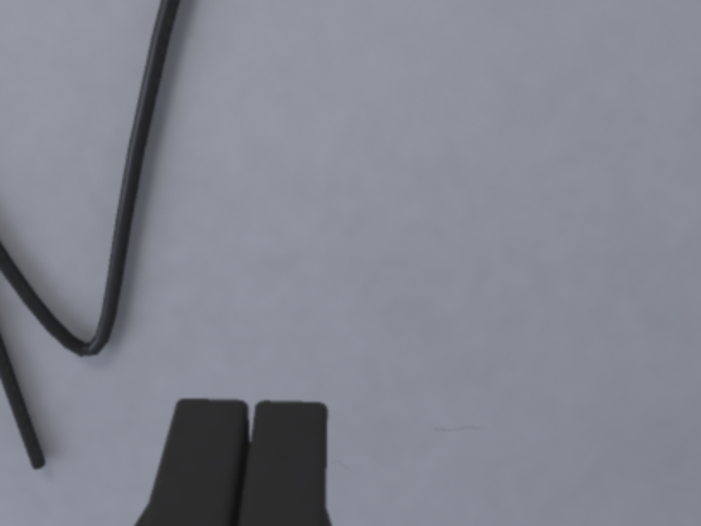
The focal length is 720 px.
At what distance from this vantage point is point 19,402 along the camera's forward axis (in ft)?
0.807

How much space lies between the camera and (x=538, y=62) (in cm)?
19.1

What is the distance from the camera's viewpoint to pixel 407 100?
0.644ft

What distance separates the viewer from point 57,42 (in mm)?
189

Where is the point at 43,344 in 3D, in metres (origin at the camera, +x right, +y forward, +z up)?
(-0.101, 0.239, -0.027)

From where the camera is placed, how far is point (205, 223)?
0.708ft

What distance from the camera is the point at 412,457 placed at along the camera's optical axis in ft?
0.858

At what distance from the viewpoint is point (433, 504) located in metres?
0.273

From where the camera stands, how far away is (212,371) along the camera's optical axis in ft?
0.799

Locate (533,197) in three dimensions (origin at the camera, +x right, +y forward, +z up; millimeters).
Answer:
(53, 211, 19)

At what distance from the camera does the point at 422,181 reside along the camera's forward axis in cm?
20.9
